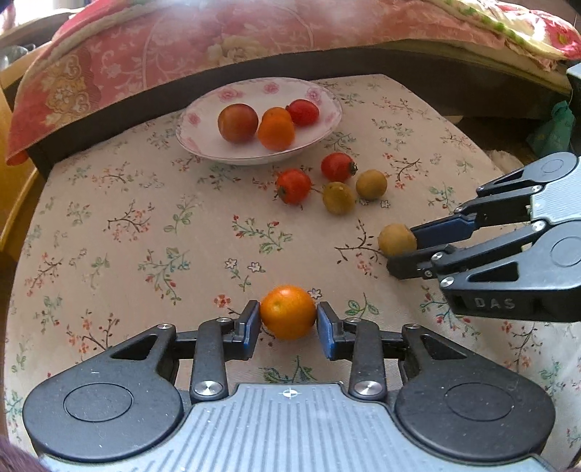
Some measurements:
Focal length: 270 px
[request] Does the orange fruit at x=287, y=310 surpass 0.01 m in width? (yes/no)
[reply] Yes
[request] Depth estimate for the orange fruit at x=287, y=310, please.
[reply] 13.6 cm
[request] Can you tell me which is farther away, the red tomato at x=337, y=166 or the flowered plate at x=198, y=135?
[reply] The flowered plate
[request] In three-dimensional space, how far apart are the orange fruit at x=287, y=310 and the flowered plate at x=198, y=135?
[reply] 23.1 cm
